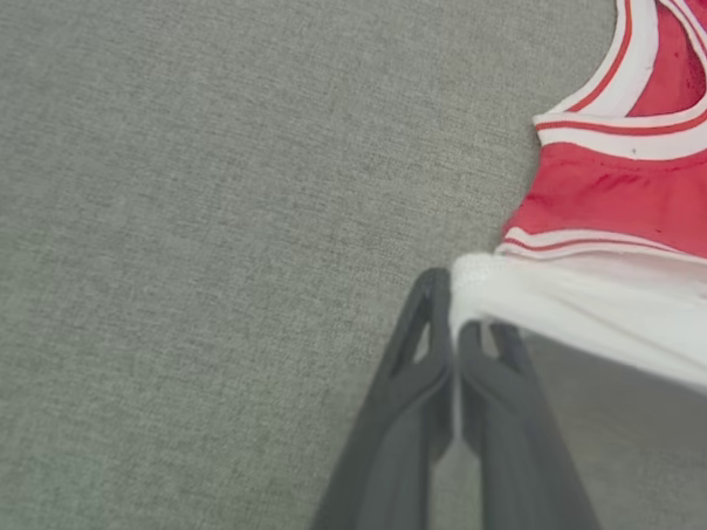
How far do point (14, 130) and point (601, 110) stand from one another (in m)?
0.222

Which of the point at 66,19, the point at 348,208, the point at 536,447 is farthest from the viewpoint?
the point at 66,19

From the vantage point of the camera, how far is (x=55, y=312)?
0.194 m

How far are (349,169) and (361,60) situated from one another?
0.181 feet

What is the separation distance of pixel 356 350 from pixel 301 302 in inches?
0.94

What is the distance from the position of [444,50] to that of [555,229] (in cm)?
9.7

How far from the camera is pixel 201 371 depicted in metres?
0.189

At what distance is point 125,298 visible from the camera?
19.6 centimetres

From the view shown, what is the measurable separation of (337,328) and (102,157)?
99 millimetres

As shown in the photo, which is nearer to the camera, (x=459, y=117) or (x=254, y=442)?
(x=254, y=442)

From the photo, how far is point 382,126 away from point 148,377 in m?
0.118

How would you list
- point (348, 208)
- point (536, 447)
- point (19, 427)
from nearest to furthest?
point (536, 447) < point (19, 427) < point (348, 208)

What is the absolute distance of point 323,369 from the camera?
19.0cm

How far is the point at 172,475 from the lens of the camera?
180 mm

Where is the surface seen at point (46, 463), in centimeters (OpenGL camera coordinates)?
(-8.3, -5.5, -18.0)

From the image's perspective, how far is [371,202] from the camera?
0.695ft

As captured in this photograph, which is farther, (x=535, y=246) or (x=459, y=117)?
(x=459, y=117)

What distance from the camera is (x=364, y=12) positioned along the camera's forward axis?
0.254 meters

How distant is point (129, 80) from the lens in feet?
0.753

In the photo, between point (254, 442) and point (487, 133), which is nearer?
point (254, 442)

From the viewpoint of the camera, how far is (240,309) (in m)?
0.195

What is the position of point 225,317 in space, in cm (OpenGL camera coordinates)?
(-3.9, -1.6, -19.4)

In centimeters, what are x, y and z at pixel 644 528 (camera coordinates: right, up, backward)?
(9.5, -8.8, -17.8)
